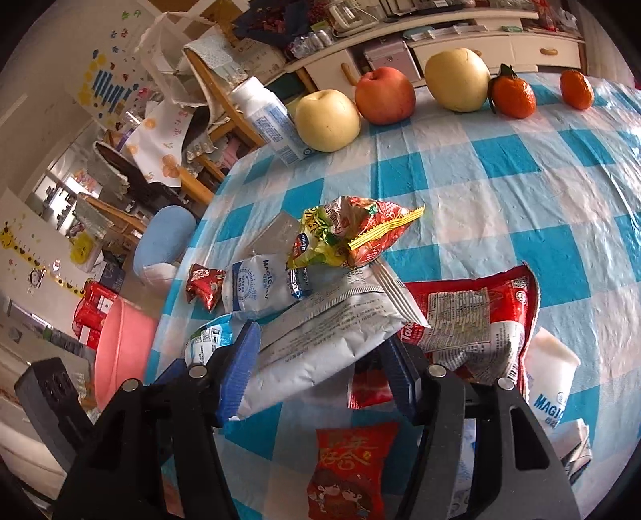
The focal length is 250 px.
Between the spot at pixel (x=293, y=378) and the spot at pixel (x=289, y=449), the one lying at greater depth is the spot at pixel (x=289, y=449).
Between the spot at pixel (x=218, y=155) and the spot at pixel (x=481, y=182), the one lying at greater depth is the spot at pixel (x=218, y=155).
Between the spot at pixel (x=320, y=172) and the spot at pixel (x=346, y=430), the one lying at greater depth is the spot at pixel (x=320, y=172).
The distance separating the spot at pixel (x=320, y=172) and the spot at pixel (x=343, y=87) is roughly 112 centimetres.
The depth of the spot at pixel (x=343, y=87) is 105 centimetres.
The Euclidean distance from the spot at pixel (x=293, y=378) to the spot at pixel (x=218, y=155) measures 171 centimetres.
